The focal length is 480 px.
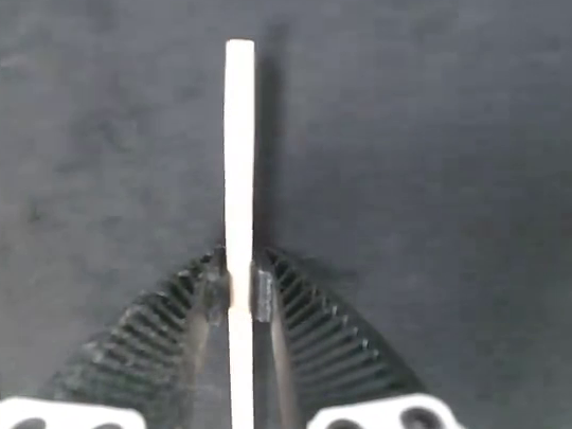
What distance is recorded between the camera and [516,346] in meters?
0.137

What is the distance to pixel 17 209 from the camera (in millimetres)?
120

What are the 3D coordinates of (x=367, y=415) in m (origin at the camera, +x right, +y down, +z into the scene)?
(0.013, 0.032, 0.078)

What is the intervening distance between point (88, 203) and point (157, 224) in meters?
0.018

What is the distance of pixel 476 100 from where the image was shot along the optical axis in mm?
106

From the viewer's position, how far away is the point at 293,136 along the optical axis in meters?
0.110

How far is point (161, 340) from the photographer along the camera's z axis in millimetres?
95

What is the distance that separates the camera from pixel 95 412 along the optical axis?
7.6cm

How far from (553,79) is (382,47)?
0.037 meters

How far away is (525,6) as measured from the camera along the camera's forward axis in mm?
97

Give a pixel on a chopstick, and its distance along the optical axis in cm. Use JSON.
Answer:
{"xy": [238, 141], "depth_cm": 10.8}

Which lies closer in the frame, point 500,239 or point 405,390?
point 405,390

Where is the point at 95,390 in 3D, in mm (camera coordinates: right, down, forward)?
(-33, 30, 83)

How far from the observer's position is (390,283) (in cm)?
12.8

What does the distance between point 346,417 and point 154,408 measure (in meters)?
0.032

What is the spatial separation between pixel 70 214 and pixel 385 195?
79 mm
